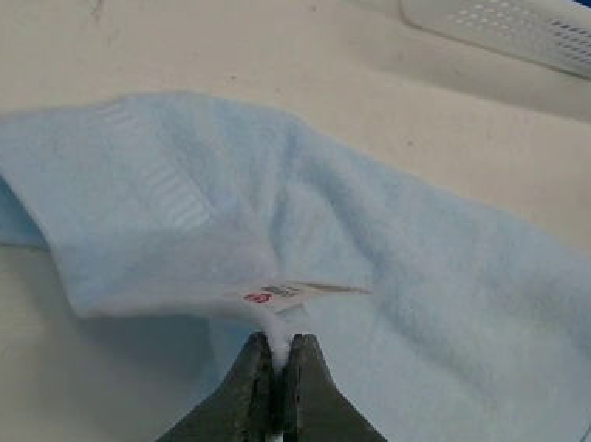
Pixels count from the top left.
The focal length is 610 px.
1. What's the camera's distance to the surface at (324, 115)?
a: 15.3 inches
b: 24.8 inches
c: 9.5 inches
a
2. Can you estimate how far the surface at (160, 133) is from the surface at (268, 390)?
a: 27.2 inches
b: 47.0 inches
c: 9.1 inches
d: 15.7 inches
c
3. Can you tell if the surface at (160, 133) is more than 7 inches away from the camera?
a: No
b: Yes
b
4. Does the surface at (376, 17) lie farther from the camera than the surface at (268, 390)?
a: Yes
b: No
a
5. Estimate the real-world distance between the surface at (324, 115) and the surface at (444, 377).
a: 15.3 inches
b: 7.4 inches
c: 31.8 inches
b
